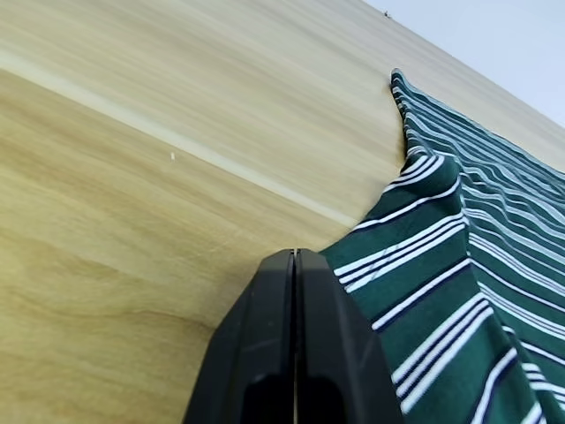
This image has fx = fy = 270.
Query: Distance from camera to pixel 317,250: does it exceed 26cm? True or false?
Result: false
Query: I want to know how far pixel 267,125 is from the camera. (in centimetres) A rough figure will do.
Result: approx. 16cm
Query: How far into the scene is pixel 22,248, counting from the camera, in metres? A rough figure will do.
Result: approx. 0.07m
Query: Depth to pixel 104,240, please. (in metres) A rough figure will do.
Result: approx. 0.08m
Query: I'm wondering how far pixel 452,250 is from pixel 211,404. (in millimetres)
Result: approx. 123mm
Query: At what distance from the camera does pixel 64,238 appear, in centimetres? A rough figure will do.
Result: approx. 8cm
